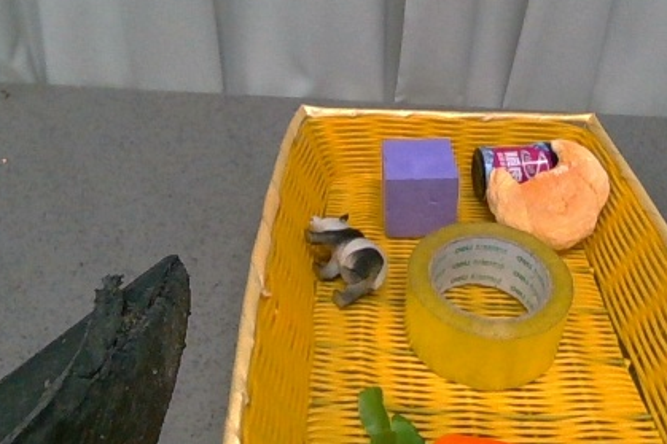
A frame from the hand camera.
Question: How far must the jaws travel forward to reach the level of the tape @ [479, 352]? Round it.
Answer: Approx. 8 inches.

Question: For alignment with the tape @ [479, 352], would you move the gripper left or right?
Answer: It's right for the tape @ [479, 352].

